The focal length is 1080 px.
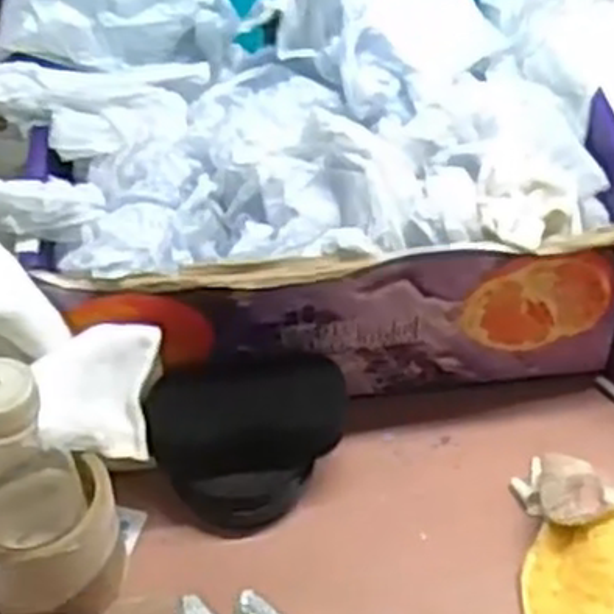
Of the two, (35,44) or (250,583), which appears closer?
(250,583)

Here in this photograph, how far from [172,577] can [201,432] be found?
0.093 meters

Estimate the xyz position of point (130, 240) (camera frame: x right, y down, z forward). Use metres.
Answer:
(-0.107, -0.040, 0.661)

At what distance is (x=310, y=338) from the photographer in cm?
70.4

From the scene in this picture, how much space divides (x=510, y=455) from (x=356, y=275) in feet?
0.559

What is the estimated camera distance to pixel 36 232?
669mm

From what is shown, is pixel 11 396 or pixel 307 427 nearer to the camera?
pixel 11 396

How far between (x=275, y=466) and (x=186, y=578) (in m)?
0.090

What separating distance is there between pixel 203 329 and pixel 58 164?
16.1cm

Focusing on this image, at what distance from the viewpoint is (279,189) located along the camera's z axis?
702 millimetres

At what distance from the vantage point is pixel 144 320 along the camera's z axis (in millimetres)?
666

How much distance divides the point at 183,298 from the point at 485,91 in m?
0.275

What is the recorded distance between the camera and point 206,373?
0.691 metres

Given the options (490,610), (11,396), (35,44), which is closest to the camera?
(11,396)

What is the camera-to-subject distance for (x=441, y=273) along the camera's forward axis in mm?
685

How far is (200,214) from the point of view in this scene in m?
0.725

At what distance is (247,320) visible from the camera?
700 mm

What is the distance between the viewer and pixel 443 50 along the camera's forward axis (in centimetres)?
80.3

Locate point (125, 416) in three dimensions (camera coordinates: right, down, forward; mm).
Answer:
(-109, 66, 652)

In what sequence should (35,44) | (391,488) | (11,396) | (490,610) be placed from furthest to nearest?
(35,44) → (391,488) → (490,610) → (11,396)

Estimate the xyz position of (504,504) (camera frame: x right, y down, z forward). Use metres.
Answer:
(0.127, 0.127, 0.690)

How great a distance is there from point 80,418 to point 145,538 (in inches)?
4.04

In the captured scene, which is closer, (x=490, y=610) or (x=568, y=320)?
(x=490, y=610)
